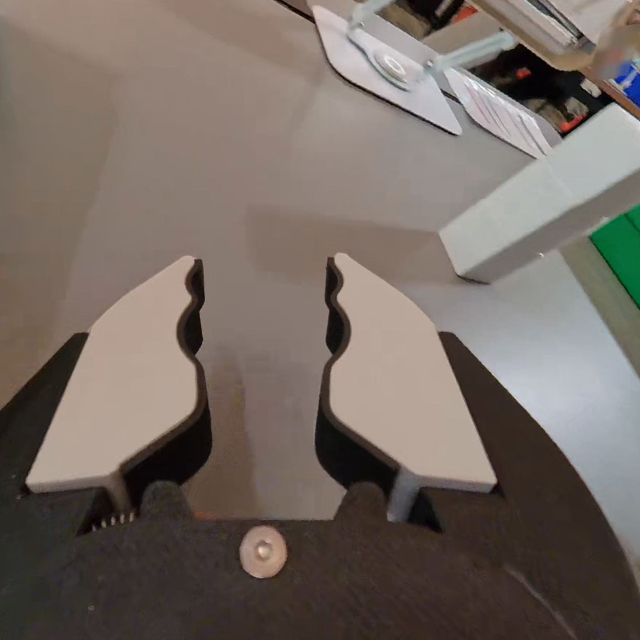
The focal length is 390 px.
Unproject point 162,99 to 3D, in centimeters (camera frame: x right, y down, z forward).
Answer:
(-11.0, -15.2, 24.3)

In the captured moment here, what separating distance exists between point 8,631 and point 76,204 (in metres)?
0.183

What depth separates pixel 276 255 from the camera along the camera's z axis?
0.239 m

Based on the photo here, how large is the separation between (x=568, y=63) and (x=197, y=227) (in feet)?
1.619

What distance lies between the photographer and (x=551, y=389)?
0.352 m

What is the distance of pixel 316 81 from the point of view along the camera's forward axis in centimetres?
38.8

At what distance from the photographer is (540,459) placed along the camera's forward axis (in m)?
0.073

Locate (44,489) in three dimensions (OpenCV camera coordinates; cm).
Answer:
(-4.3, 2.6, 5.8)

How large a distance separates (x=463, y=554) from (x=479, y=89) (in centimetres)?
86.0

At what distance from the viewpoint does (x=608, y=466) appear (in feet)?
1.125

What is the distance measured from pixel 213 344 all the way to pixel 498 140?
635mm

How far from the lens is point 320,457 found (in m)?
0.082

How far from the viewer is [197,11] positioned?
32.1 cm

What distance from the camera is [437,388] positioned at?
8.3 centimetres

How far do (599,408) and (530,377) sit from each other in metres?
0.089

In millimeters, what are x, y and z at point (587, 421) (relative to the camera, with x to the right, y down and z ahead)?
(211, 78, 358)

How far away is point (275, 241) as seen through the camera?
0.804 ft

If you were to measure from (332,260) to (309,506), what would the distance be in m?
0.117
